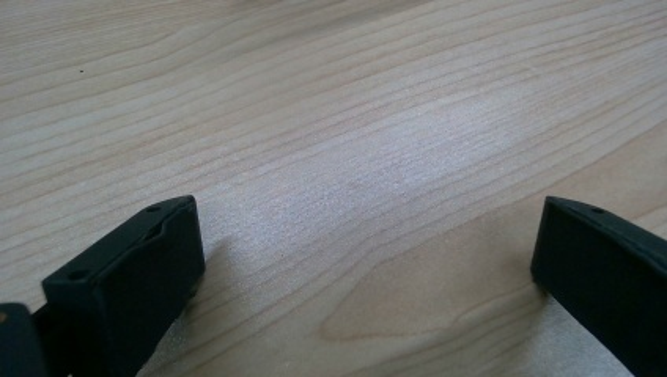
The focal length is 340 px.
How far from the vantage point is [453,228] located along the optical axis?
102 mm

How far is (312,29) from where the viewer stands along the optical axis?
141 mm

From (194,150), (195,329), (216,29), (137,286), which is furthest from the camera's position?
(216,29)

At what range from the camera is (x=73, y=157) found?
112 millimetres

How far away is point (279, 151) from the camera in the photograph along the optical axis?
0.373 feet

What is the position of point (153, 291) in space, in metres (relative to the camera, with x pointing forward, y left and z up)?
(0.068, 0.036, -0.021)

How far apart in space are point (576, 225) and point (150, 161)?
120mm

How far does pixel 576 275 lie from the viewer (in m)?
0.07

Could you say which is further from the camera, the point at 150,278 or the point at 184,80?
the point at 184,80

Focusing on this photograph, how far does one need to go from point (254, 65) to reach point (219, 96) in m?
0.02

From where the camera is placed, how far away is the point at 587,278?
0.07 meters

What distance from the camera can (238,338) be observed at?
0.09 metres

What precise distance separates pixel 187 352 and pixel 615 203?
132 millimetres

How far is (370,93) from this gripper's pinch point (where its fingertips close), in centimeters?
4.4

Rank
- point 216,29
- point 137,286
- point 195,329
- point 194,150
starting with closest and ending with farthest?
1. point 137,286
2. point 195,329
3. point 194,150
4. point 216,29

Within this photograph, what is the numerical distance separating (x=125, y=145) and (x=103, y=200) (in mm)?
20

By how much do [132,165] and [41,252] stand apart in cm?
3.5

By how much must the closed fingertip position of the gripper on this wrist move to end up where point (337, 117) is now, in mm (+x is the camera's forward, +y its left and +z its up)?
(7, 8, 33)

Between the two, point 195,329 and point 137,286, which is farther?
point 195,329

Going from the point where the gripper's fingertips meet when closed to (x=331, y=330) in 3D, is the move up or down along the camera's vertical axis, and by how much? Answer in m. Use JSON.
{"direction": "down", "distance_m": 0.030}

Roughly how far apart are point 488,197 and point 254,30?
0.11 meters

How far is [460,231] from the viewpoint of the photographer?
101 mm

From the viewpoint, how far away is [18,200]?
4.15 inches

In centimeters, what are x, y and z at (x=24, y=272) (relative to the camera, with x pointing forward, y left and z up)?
(9.5, 8.7, -2.4)

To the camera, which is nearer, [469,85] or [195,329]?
[195,329]

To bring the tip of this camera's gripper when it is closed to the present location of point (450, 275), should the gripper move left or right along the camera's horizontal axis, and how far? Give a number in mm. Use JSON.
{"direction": "right", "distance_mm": 23}

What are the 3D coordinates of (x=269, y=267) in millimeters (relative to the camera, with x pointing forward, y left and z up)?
(96, 18, -22)
